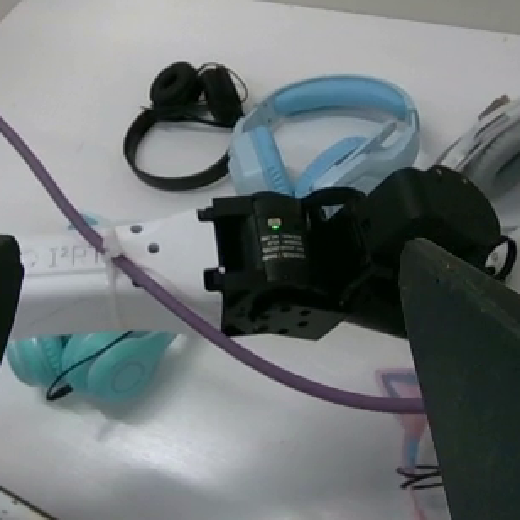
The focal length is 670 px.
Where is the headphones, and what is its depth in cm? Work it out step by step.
Location: (358, 162)
Endpoints: (231, 143), (418, 128)
Apparent span = sqrt((418 - 231)**2 + (143 - 128)**2) = 188 px
True span ~ 19.0 cm
Distance = focal length * true span / apparent span = 670 * 19.0 / 188 = 67.7 cm
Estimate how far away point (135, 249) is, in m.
0.376
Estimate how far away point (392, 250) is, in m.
0.368
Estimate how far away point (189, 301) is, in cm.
37.1
